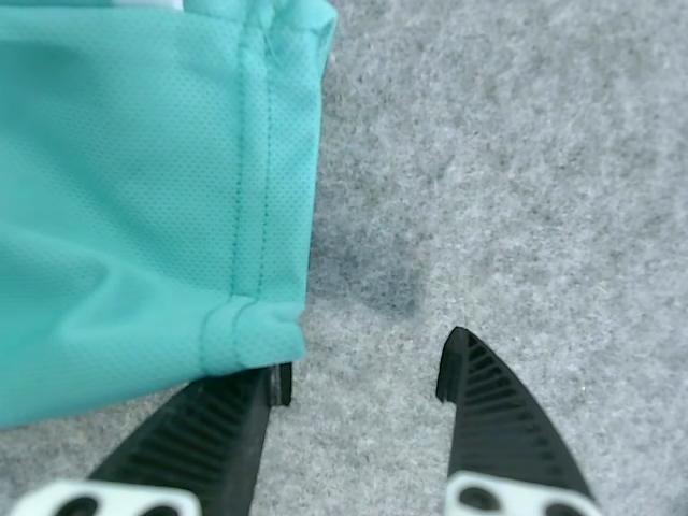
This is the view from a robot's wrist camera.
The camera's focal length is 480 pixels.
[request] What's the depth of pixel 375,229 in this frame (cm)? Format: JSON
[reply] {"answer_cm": 13.4}
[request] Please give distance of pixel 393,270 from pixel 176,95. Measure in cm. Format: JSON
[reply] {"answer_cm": 7.1}
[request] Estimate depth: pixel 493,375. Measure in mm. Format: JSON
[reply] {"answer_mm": 105}
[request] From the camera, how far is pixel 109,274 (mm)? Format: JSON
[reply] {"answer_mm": 120}
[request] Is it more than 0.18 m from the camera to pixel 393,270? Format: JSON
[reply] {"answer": false}
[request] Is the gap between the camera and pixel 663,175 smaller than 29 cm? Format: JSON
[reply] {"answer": true}
